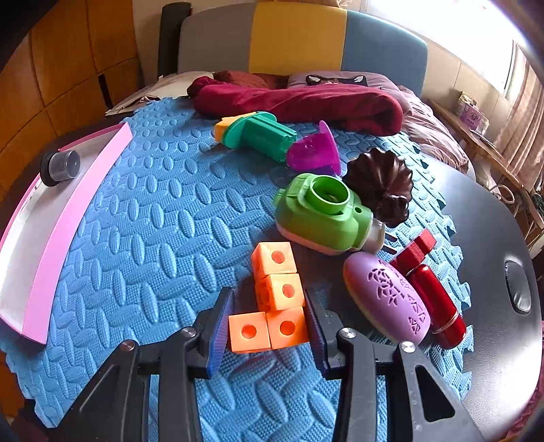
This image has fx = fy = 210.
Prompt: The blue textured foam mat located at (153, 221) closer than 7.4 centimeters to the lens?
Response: no

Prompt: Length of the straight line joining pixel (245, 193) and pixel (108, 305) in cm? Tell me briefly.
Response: Roughly 14.4 centimeters.

